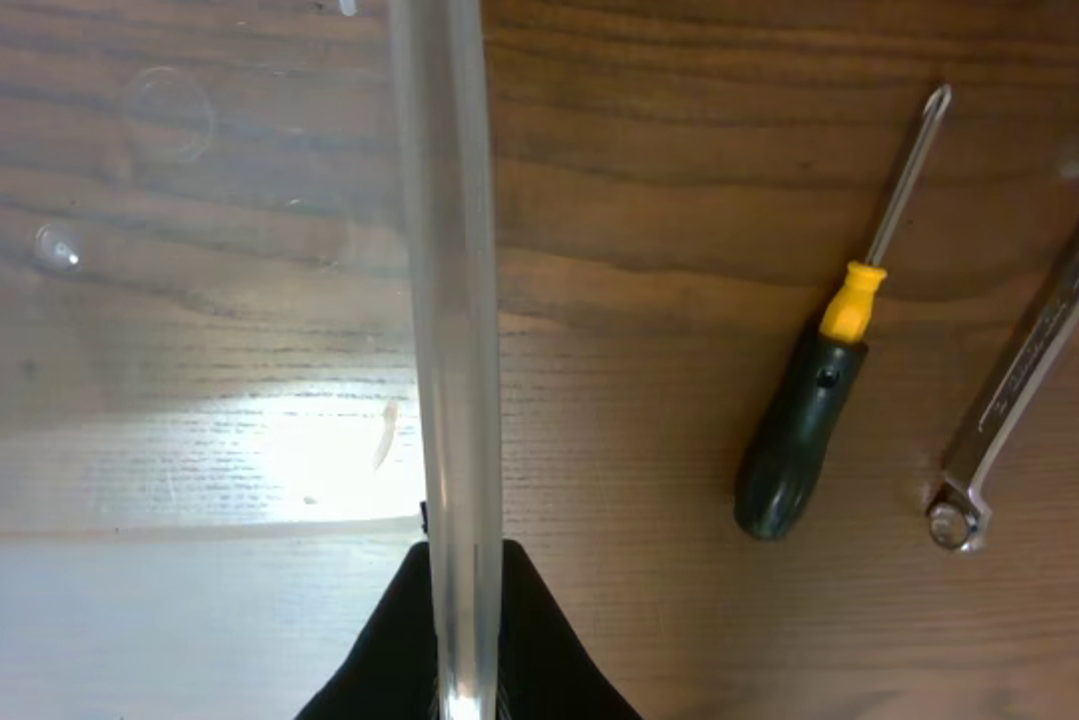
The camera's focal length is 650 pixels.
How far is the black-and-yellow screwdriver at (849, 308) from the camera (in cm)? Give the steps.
Real size ≈ 14.7 cm
Endpoints: (753, 534), (945, 85)
Apparent size = √((945 − 753)² + (534 − 85)²) = 488 px
Distance = focal length × real size / apparent size = 650 × 14.7 / 488 = 19.6 cm
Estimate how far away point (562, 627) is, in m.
0.07
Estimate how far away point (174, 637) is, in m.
0.25
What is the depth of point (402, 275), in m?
0.19
